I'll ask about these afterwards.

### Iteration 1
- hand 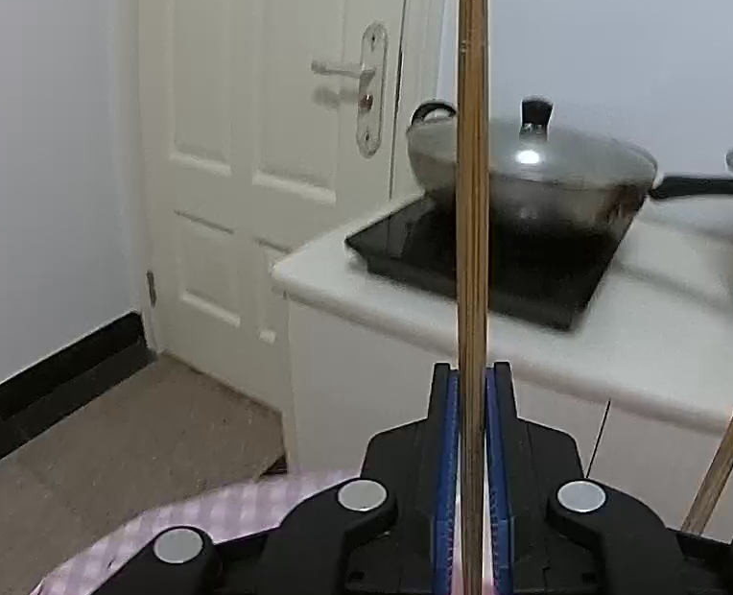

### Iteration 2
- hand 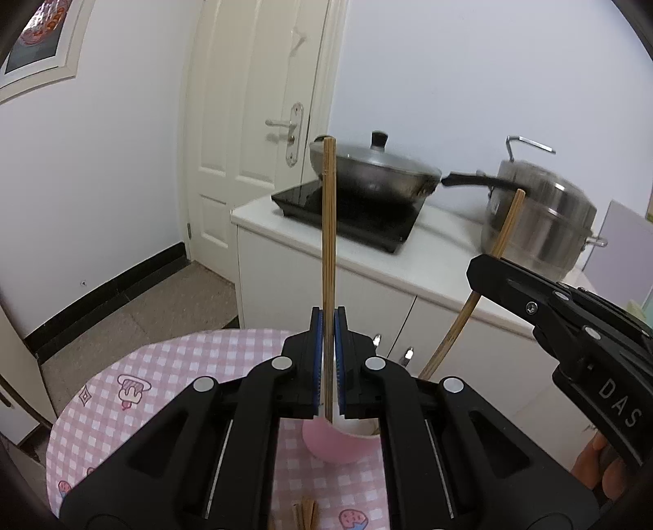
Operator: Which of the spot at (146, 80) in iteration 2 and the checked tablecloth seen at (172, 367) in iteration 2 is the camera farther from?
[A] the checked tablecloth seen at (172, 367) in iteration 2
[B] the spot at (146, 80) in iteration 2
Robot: B
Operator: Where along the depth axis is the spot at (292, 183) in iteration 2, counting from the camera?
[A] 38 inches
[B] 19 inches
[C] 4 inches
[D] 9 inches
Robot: A
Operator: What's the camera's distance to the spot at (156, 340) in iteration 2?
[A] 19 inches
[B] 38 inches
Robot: B
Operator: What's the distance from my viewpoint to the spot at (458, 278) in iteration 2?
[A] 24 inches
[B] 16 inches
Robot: B
